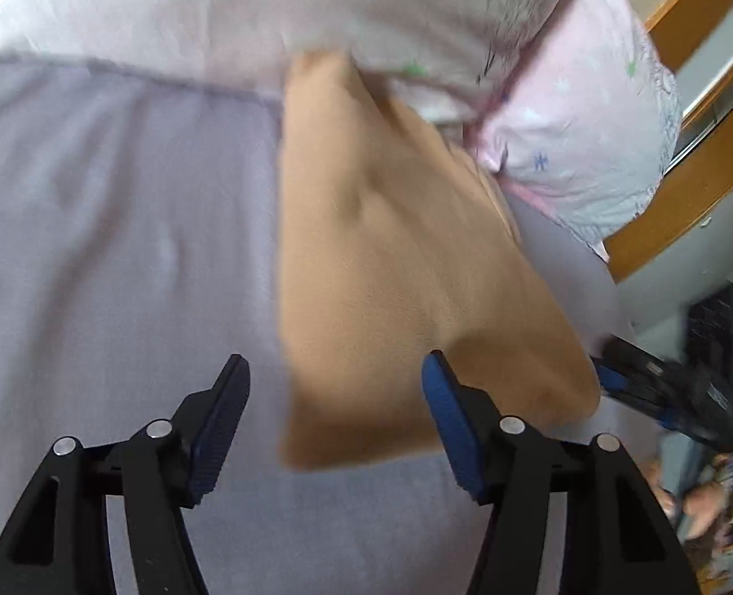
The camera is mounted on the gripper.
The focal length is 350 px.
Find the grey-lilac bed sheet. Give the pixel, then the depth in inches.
(57,243), 4.1 in
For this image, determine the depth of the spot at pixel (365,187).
The distance from the camera to the spot at pixel (365,187) is 6.4 in.
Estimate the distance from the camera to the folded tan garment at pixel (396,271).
The folded tan garment at pixel (396,271) sits 5.8 in from the camera.
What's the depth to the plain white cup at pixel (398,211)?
I don't see any plain white cup in this image.
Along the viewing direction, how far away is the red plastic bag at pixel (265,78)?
No red plastic bag in view, so I can't say.
